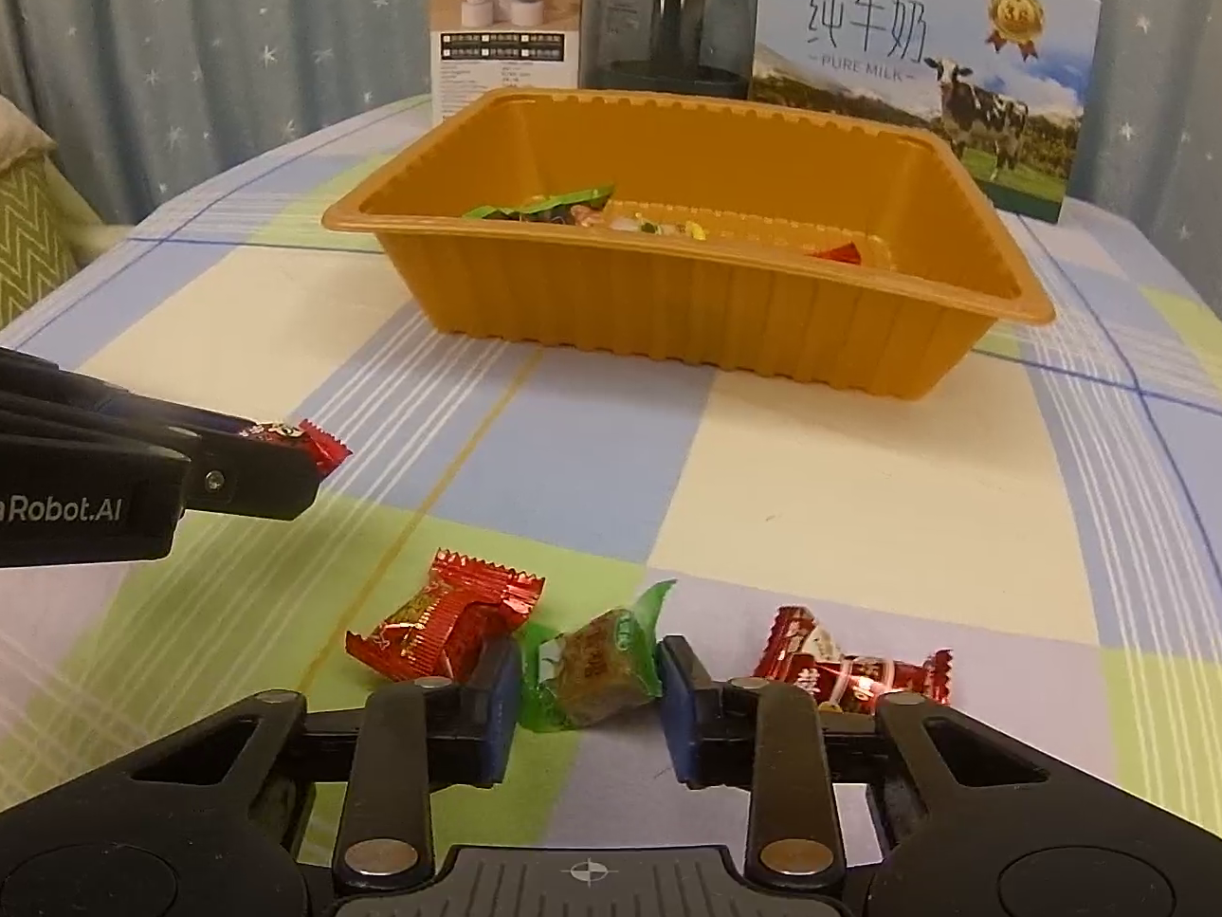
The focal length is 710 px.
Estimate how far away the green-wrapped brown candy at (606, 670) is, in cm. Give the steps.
Physical span ≈ 2.2 cm
Edges: (584, 626), (626, 709)
Span in pixels = √((626 - 584)² + (709 - 626)²) = 93 px
Depth = focal length × physical span / span in pixels = 710 × 2.2 / 93 = 16.8 cm
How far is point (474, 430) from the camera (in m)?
0.249
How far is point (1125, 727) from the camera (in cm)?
15.2
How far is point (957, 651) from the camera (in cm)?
17.7
